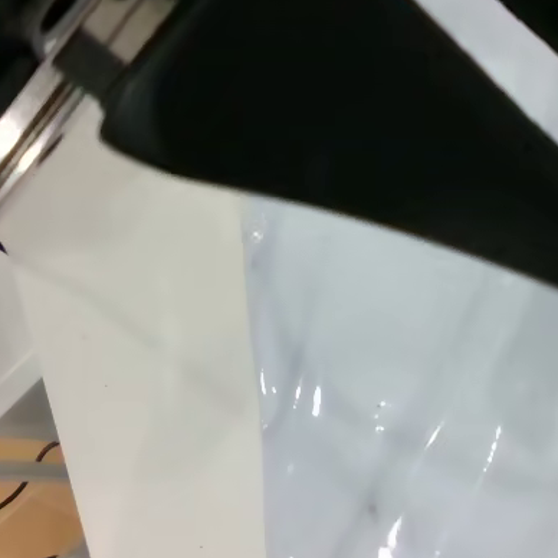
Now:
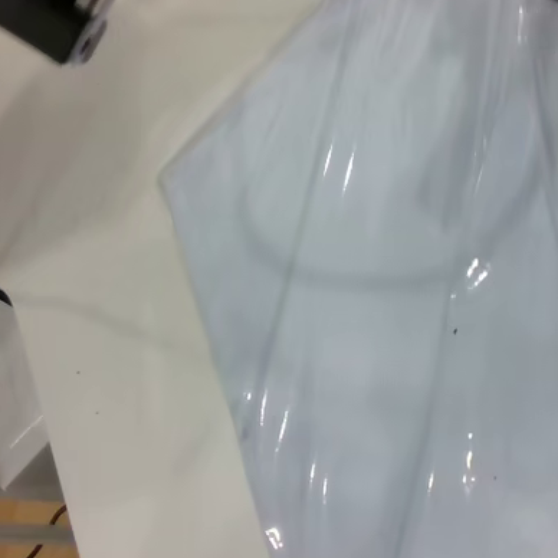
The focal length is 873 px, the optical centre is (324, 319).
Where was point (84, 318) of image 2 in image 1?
[91, 273]
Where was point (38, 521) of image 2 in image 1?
[22, 458]
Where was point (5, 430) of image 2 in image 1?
out of view
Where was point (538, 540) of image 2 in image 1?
out of view
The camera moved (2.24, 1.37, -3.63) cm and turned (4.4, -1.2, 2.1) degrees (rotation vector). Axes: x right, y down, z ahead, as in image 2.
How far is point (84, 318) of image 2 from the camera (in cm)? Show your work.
Same point in image 1: (91, 273)
Lens distortion: small
Corrected for the turn = (91, 273) rotated by (-4.4, 1.2, -2.1) degrees = (110, 348)
Parallax in y = 348 - 318 = 30 px
Pixels from centre = 348 - 319 = 29 px
Depth = (focal length · move down - pixels from centre · move ahead) / parallax = (873 · 1.37 - 29 · (-3.63)) / 30 = (1196.01 - (-105.27)) / 30 = 1301.28 / 30 = 43.4 cm
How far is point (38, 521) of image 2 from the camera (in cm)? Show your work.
Same point in image 1: (22, 458)
Lens distortion: small
Corrected for the turn = (22, 458) rotated by (-4.4, 1.2, -2.1) degrees = (44, 537)
Parallax in y = 537 - 521 = 16 px
Pixels from centre = 537 - 319 = 218 px
Depth = (focal length · move down - pixels from centre · move ahead) / parallax = (873 · 1.37 - 218 · (-3.63)) / 16 = (1196.01 - (-791.34)) / 16 = 1987.35 / 16 = 124.2 cm
